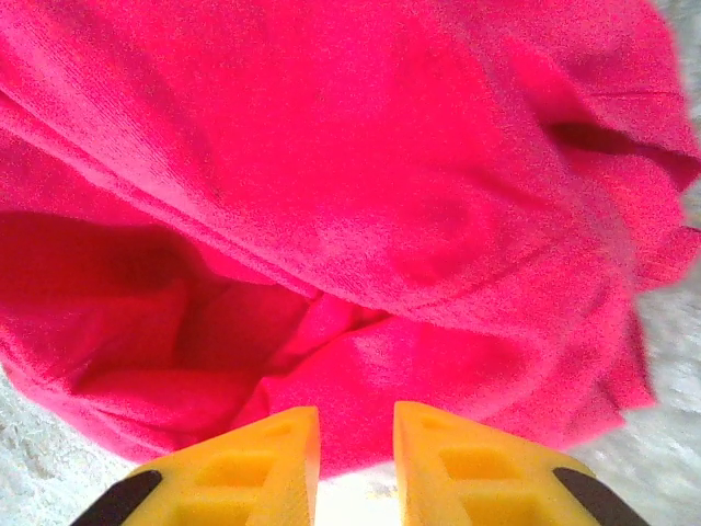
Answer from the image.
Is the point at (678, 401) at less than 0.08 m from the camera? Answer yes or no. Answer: no
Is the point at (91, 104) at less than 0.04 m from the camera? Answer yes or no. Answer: no
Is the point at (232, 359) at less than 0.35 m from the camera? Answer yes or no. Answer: yes
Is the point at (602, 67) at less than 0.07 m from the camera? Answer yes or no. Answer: no
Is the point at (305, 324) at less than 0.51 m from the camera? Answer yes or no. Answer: yes
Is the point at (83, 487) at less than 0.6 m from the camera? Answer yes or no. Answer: yes
